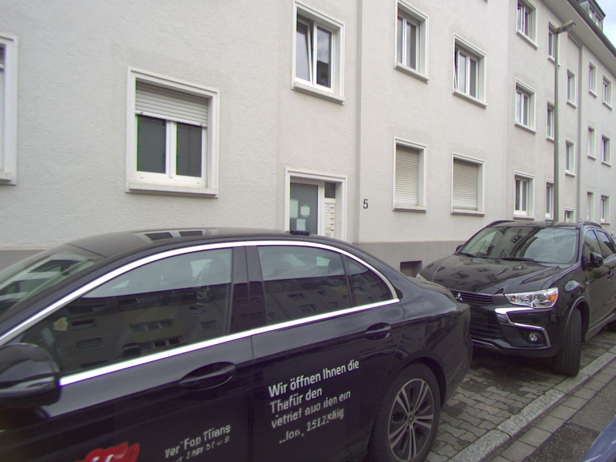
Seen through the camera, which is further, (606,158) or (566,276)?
(606,158)

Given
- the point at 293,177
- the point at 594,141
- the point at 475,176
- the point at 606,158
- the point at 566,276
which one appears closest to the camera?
the point at 566,276

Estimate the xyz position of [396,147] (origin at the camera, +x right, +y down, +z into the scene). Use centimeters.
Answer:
(200, -183, 858)

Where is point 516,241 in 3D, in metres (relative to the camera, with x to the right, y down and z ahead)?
(3.30, 0.16, 5.96)

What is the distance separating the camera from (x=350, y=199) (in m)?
7.90

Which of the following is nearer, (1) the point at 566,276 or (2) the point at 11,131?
(1) the point at 566,276

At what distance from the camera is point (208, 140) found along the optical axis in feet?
19.5

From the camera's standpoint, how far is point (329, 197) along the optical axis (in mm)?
8067

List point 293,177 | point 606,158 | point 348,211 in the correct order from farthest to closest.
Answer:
1. point 606,158
2. point 348,211
3. point 293,177

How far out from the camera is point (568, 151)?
17.0 meters

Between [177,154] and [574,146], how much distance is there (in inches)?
727

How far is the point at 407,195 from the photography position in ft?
29.9

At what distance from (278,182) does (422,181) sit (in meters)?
4.23

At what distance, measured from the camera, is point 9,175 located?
14.2 ft

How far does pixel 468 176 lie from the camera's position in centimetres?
1087

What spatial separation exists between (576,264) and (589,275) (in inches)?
8.2

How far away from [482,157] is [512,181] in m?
2.43

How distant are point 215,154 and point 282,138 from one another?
143 centimetres

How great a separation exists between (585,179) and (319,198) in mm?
16230

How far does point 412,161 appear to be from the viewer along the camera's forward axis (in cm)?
921

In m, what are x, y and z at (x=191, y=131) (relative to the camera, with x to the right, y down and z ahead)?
(-1.79, -1.48, 5.93)

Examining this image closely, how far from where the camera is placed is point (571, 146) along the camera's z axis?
1724 centimetres

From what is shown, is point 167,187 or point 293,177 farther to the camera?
point 293,177
